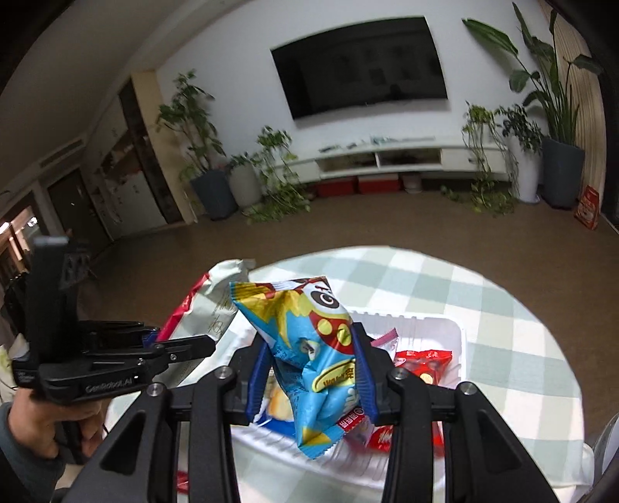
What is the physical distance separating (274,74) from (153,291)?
211.8 cm

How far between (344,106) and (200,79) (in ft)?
5.13

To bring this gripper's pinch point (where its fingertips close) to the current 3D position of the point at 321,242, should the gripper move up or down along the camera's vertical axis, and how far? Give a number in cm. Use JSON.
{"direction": "up", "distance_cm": 19.5}

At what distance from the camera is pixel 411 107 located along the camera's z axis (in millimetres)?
1406

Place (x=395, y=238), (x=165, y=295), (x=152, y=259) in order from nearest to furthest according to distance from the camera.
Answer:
1. (x=395, y=238)
2. (x=165, y=295)
3. (x=152, y=259)

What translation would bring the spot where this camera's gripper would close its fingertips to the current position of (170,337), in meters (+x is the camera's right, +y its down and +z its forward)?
(-0.116, 0.021, 0.034)

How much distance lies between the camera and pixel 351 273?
1.267ft

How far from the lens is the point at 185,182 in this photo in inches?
94.78

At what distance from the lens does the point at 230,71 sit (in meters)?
1.57

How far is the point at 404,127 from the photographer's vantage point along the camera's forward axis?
1533 millimetres

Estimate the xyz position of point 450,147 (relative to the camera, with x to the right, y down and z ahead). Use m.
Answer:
(0.991, -0.846, 1.308)

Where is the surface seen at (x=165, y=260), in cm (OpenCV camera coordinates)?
(-146.7, -6.4, 206.0)

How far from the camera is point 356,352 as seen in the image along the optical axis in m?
0.10

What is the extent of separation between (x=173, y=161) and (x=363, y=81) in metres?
2.19

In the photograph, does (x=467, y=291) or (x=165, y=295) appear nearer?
(x=467, y=291)

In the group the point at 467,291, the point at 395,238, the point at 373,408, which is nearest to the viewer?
the point at 373,408

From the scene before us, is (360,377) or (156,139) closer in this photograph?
(360,377)

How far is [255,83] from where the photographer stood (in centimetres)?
161.6

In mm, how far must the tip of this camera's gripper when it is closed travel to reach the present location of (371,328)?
166

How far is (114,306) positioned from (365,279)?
7.718ft

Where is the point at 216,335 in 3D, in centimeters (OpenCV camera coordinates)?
(-8.1, 5.9, 18.6)

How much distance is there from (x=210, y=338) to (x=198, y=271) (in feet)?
5.54

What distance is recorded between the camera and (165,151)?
6.918ft

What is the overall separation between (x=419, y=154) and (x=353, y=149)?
0.54m

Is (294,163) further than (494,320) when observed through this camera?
Yes

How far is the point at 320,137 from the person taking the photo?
183.5 centimetres

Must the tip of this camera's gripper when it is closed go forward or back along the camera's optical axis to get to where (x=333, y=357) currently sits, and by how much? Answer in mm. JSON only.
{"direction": "back", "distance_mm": 29}
